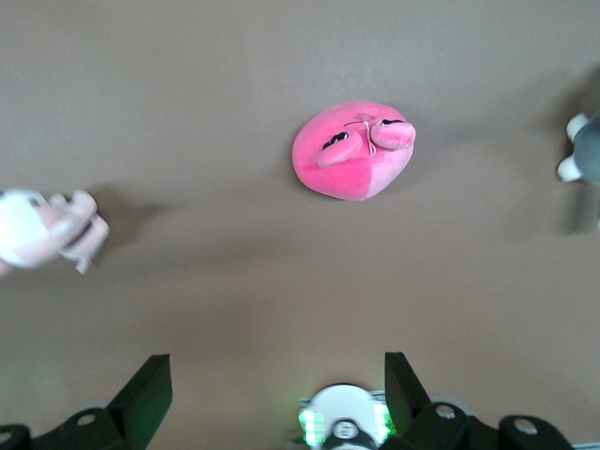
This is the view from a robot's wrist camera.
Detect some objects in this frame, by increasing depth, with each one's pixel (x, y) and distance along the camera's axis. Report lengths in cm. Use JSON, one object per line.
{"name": "pink plush toy", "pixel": [348, 151], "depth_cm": 46.0}
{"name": "pink plush toy", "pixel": [35, 230], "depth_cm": 53.3}

